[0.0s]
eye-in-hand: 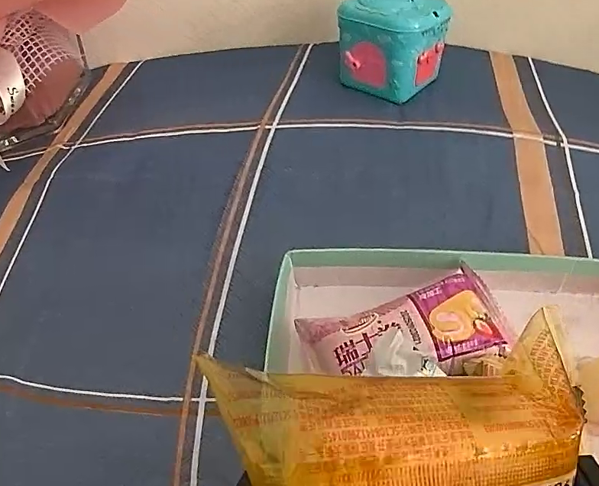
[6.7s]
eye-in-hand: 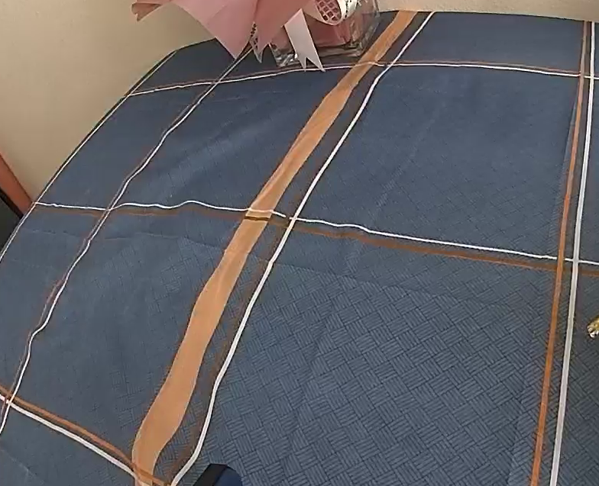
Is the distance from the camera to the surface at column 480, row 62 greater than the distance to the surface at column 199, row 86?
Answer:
no
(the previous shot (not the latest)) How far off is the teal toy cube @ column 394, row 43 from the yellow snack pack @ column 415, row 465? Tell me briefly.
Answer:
Estimated: 34.0 centimeters.
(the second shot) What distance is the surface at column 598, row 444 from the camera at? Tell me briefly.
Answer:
17.7 centimeters or so.
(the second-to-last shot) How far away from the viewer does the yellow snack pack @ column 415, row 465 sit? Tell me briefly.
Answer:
Approximately 8.5 centimeters.
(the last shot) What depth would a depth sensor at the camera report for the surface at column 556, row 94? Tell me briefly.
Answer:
Somewhere near 35.7 centimeters.
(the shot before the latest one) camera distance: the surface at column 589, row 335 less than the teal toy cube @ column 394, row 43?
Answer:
yes
